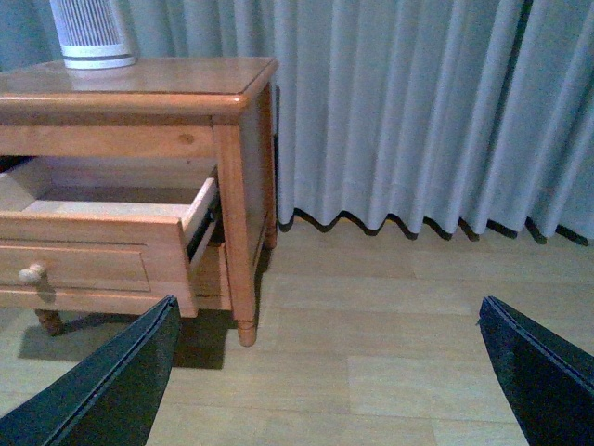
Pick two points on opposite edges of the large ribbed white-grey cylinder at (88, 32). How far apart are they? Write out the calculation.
True span ~ 11.7 cm
Opposite edges: (58, 40), (125, 24)
Span in the image = sqrt((125 - 58)**2 + (40 - 24)**2) = 69 px
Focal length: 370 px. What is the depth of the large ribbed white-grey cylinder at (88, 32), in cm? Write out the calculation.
Depth = focal length * true span / span in the image = 370 * 11.7 / 69 = 62.7 cm
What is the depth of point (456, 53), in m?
0.857
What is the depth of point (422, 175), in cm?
100.6
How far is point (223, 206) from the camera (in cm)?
55.8
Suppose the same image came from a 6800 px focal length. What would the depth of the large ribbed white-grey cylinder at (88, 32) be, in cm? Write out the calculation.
Depth = focal length * true span / span in the image = 6800 * 11.7 / 69 = 1153.0 cm
